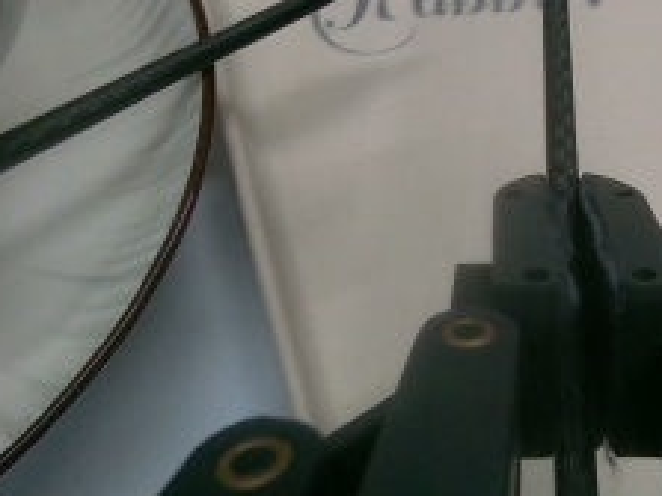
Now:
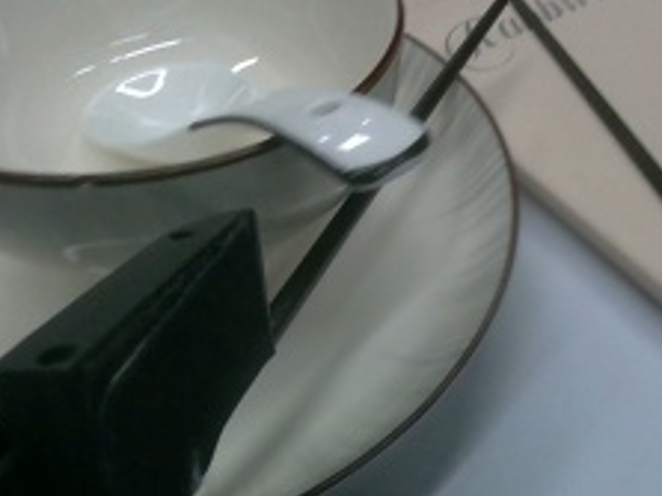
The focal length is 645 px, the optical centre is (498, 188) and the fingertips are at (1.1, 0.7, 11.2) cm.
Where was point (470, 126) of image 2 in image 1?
[179, 159]
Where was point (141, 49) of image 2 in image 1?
out of view
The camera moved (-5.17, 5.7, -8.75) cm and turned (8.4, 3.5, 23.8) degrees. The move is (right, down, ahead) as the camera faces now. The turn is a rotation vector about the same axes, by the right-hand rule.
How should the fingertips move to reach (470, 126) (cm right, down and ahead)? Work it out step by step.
In image 1: (179, 159)
Lens distortion: small
Corrected for the turn = (179, 159) rotated by (-8.4, -3.5, -23.8) degrees = (159, 399)
Disparity in x = 159 - 470 = -311 px
Pixels from centre = 159 - 498 = -339 px
Depth = (focal length · move right - pixels from centre · move ahead) / disparity = (645 · (-5.17) - (-339) · (-8.75)) / (-311) = (-3334.65 - 2966.25) / (-311) = -6300.9 / (-311) = 20.3 cm
Right of the camera = (x - centre x) · depth / focal length = (470 - 498) · 20.3 / 645 = -0.9 cm
Down from the camera = (y - centre y) · depth / focal length = (126 - 188) · 20.3 / 645 = -2.0 cm
From the fingertips = (right, down, depth) - fingertips = (-0.9, -2.0, 20.3) - (1.1, 0.7, 11.2) = (-2.0, -2.7, 9.1) cm
Between the fingers? no
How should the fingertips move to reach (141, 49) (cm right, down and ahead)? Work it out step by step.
In image 1: out of view, so can't triangulate
Estimated depth ≈ 18.5 cm
Right of the camera ≈ -10.4 cm
Down from the camera ≈ -4.1 cm
From the fingertips = (right, down, depth) - fingertips = (-10.4, -4.1, 18.5) - (1.1, 0.7, 11.2) = (-11.5, -4.8, 7.3) cm
Between the fingers? no
